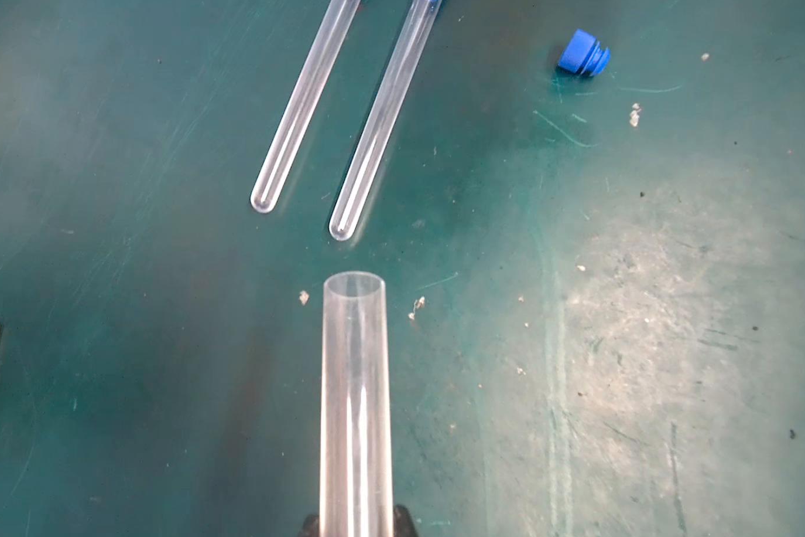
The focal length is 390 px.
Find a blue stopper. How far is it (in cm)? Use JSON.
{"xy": [583, 58], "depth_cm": 19.5}
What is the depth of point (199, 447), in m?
0.21
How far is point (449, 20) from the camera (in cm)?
22.0
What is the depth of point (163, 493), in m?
0.21
